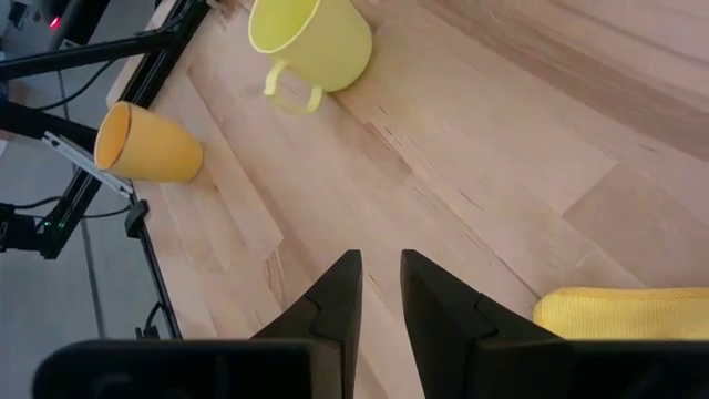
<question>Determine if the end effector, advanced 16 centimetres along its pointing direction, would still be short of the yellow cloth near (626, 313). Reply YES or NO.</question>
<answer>NO</answer>
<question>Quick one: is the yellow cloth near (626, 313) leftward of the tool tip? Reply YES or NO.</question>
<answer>NO</answer>
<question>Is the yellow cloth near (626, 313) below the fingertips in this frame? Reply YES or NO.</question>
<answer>YES</answer>
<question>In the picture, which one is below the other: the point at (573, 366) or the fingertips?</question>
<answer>the point at (573, 366)</answer>
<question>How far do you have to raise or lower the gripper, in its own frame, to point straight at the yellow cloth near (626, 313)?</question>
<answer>down: 7.4 centimetres</answer>
